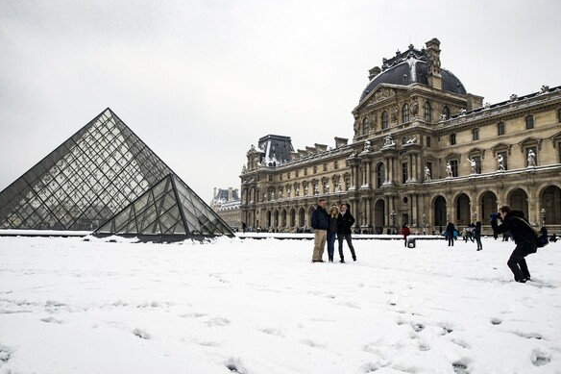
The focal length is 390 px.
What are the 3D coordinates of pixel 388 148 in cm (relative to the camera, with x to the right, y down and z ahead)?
(1207, -429, 4343)

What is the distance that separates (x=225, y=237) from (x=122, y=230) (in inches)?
189

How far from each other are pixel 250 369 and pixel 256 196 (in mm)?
69103

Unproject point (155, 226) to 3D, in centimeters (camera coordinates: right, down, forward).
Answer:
(-570, 179, 1765)

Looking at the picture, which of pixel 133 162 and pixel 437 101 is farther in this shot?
pixel 437 101

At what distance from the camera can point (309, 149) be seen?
68.0 metres

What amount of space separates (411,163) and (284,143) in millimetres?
39484

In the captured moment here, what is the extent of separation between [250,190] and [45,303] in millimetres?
69354

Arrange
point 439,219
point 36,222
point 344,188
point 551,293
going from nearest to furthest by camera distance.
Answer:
point 551,293, point 36,222, point 439,219, point 344,188

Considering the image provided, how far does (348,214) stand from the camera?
401 inches

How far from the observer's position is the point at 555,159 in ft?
108

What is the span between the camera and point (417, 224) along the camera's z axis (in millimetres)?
40384

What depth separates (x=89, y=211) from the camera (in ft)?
80.4

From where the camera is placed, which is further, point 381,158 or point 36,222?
point 381,158

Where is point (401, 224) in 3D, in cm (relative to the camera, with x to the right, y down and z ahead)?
(1318, 410, 4248)

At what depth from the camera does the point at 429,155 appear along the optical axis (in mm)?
42617

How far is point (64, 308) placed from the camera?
3.96 m

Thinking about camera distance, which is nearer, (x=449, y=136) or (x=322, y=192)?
(x=449, y=136)

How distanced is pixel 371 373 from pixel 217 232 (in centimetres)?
1807

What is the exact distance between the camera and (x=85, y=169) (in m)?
26.1

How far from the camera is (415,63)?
44.7 meters

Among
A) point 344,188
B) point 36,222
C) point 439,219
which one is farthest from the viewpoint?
point 344,188

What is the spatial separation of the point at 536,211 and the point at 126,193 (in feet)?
103
